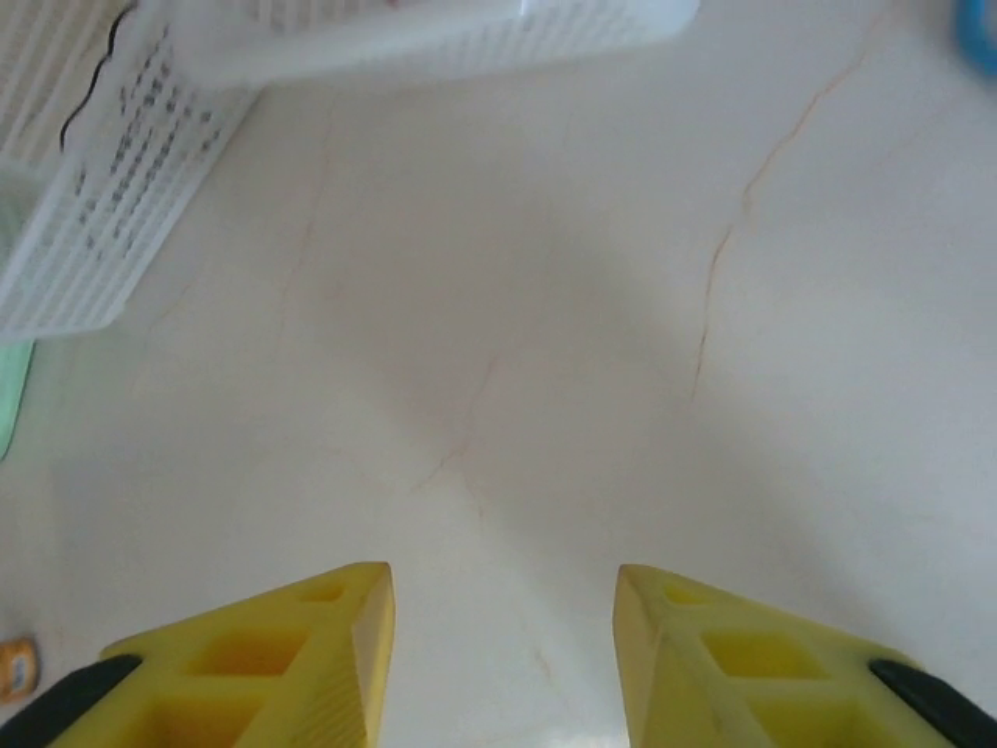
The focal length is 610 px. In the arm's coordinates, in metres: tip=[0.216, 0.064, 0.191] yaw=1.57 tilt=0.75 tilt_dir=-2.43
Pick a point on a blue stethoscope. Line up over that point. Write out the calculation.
Blue stethoscope: pixel (971, 31)
Going straight down, the gripper lands at: (731, 486)
Error right in the image ≈ 0.084 m
Error up in the image ≈ 0.161 m
Image right, in the arm's axes = (cos(yaw), sin(yaw)) = (cos(1.57), sin(1.57)) = (0.001, 1.000)
Image up, in the arm's axes = (-sin(yaw), cos(yaw)) = (-1.000, 0.001)
Move = error right * image right + error up * image up = 0.084 * (0.001, 1.000) + 0.161 * (-1.000, 0.001) = (-0.161, 0.084) m
Goal = tip + move = (0.216, 0.064) + (-0.161, 0.084) = (0.055, 0.148) m
Length of the move = sqrt((-0.161)^2 + 0.084^2) = 0.182 m
Lined up before the move (within 0.02 m)? 0.182 >= 0.02, so no
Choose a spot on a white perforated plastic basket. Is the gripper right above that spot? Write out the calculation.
White perforated plastic basket: pixel (88, 209)
Going straight down, the gripper lands at: (731, 486)
Error right in the image ≈ -0.366 m
Error up in the image ≈ 0.157 m
Image right, in the arm's axes = (cos(yaw), sin(yaw)) = (cos(1.57), sin(1.57)) = (0.001, 1.000)
Image up, in the arm's axes = (-sin(yaw), cos(yaw)) = (-1.000, 0.001)
Move = error right * image right + error up * image up = -0.366 * (0.001, 1.000) + 0.157 * (-1.000, 0.001) = (-0.157, -0.366) m
Goal = tip + move = (0.216, 0.064) + (-0.157, -0.366) = (0.059, -0.302) m
Length of the move = sqrt((-0.157)^2 + (-0.366)^2) = 0.398 m
Lined up (within 0.02 m)? 0.398 >= 0.02, so no
